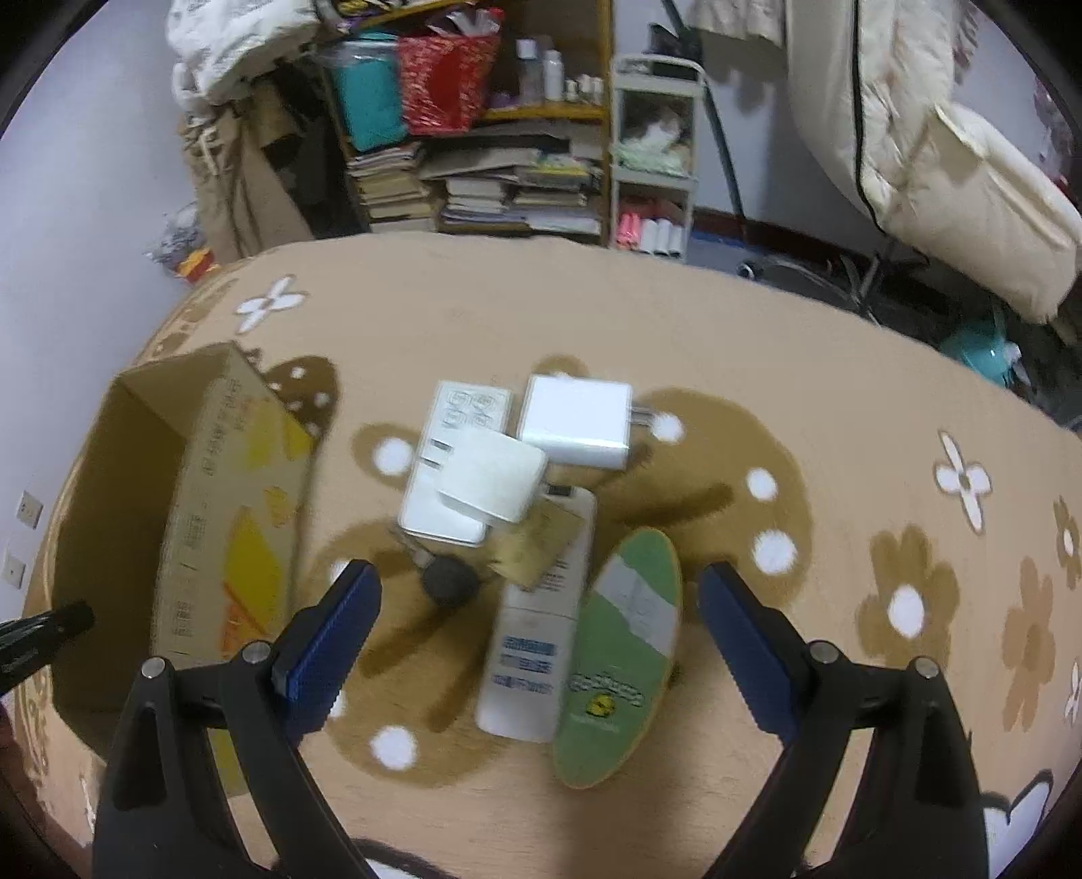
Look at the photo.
(1) Which would a vertical shutter slit moving right-to-left across the frame expose last, the flat white block at 440,521 or the green oval tag at 623,650?
(A) the flat white block
(B) the green oval tag
Solution: (A) the flat white block
(2) Working up from the photo's lower edge, would the green oval tag at 623,650 be met later than the white charger?
(A) yes
(B) no
Solution: (B) no
